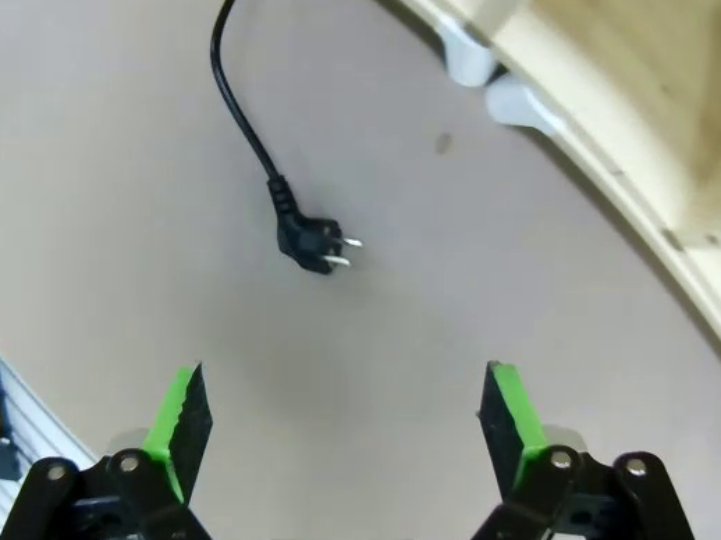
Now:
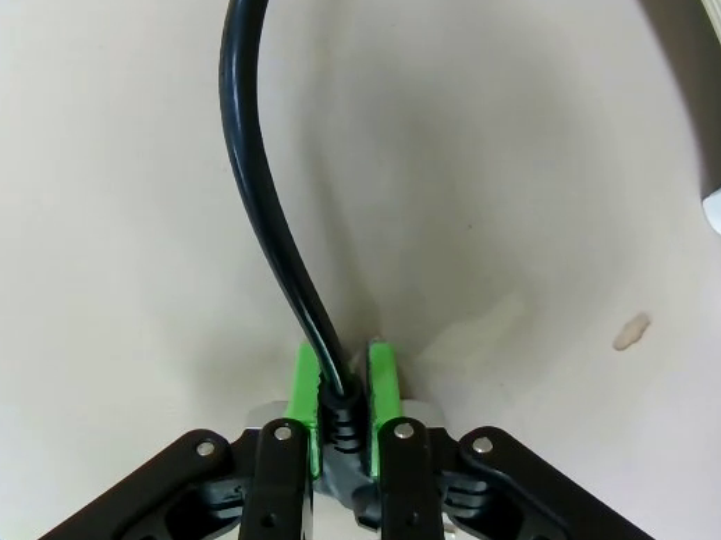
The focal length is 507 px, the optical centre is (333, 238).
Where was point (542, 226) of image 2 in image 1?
[375, 107]
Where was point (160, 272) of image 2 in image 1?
[214, 179]
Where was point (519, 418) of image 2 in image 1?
[407, 203]
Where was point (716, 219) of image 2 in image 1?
[458, 78]
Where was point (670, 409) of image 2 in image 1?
[494, 181]
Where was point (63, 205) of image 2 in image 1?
[159, 164]
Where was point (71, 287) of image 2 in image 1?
[167, 206]
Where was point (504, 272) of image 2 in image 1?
[366, 131]
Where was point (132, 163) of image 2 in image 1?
[194, 134]
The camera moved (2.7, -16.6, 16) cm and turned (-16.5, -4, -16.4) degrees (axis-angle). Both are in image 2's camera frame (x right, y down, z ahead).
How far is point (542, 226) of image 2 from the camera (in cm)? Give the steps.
In image 1: (375, 107)
Lens distortion: too large to triangulate
Depth by eye ≈ 14.6 cm
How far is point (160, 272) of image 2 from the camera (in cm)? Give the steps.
In image 1: (214, 179)
Lens distortion: small
Corrected for the turn = (214, 179) rotated by (16.5, 4, 16.4) degrees = (287, -5)
Shift in y = -5 − 272 = -277 px
Pixels from centre = -5 − 238 = -243 px
Depth = (focal length × move down − pixels from centre × move ahead) / shift = (507 × (-16.6) − (-243) × 16) / (-277) = (-8416.2 − (-3888)) / (-277) = -4528.2 / (-277) = 16.3 cm
